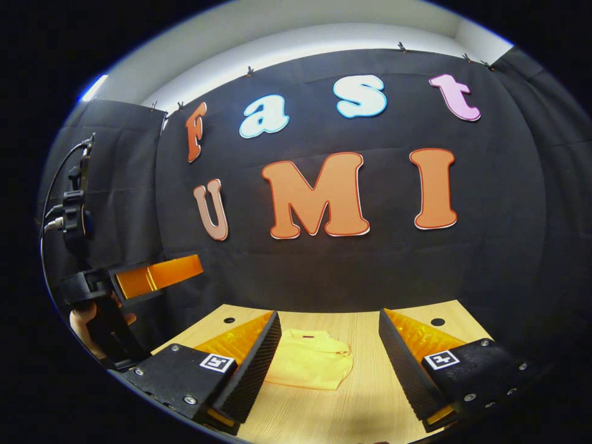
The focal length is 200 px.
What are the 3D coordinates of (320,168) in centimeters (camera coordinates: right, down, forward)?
(7.8, -20.1, 62.3)

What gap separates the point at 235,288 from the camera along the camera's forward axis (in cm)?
84.6

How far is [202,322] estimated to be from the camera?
692mm

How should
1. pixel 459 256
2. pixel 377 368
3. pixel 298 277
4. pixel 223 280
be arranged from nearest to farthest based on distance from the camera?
1. pixel 377 368
2. pixel 459 256
3. pixel 298 277
4. pixel 223 280

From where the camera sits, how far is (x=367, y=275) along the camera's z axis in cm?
63.3

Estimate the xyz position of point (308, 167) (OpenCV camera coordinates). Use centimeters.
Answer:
(3.8, -20.7, 63.8)

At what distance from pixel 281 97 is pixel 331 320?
100.9 cm

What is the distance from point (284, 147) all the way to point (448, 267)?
766mm

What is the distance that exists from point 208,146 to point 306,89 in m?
0.506

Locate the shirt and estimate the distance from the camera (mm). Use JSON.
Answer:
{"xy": [311, 366], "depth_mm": 396}

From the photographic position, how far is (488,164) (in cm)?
40.7

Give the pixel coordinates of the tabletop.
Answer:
(361,401)

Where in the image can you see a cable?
[50,186]

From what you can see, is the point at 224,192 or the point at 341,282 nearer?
the point at 341,282

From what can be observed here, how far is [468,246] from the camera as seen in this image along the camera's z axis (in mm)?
481

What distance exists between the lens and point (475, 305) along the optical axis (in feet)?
1.605

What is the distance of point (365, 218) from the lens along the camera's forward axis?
0.593 meters

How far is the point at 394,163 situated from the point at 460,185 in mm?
244

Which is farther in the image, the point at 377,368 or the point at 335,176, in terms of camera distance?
the point at 335,176

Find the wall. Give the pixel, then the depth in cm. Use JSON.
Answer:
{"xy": [483, 277], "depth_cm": 46.5}

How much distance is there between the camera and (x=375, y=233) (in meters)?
0.592
